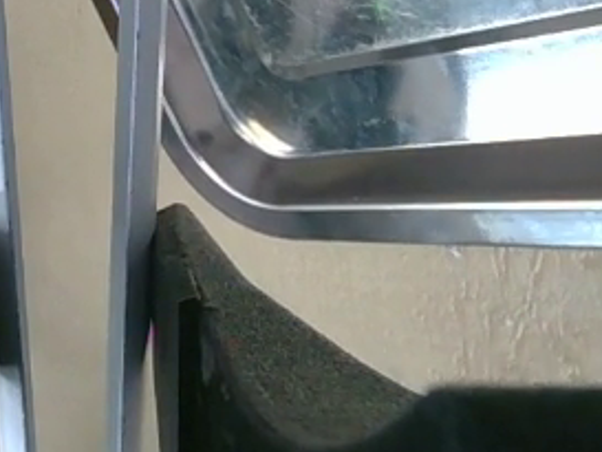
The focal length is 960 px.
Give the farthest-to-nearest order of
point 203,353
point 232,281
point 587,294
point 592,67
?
point 587,294 → point 592,67 → point 232,281 → point 203,353

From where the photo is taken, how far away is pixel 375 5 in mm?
210

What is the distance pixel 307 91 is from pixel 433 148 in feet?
0.11

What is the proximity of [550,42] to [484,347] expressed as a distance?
0.09 meters

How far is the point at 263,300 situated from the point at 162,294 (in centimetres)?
1.7

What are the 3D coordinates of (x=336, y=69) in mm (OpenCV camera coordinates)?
(8, -37, 227)

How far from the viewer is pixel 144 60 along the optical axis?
12.0cm

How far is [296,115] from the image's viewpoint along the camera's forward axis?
0.24 meters

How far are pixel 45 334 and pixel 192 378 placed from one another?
365 millimetres

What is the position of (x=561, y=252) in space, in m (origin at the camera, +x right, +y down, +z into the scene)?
(0.053, 0.005, 0.219)

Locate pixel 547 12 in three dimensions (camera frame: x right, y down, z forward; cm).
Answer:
(4.5, -4.0, 18.7)

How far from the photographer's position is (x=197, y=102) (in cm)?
26.1

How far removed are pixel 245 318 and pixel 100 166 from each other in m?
0.23

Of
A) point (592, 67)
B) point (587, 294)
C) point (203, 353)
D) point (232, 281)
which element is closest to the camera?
point (203, 353)

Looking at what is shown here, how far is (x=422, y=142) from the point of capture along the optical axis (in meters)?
0.22

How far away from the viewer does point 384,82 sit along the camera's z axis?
221mm

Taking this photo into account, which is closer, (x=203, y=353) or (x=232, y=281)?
(x=203, y=353)

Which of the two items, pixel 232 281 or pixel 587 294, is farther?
pixel 587 294

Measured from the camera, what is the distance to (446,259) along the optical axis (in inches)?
9.54

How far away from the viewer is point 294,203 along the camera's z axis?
252mm

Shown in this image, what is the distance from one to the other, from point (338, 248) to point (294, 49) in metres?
0.06

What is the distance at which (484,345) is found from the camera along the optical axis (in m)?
0.25

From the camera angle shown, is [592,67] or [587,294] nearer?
[592,67]
